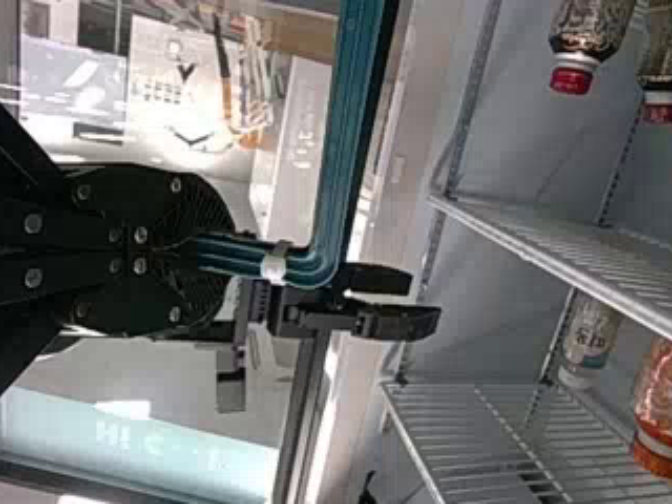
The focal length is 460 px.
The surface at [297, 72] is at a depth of 0.913 metres.
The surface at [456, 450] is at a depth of 0.614 metres.
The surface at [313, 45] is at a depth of 0.893 metres.
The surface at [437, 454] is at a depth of 0.603 metres.
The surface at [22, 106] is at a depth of 1.010 metres.
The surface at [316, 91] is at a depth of 0.917 metres.
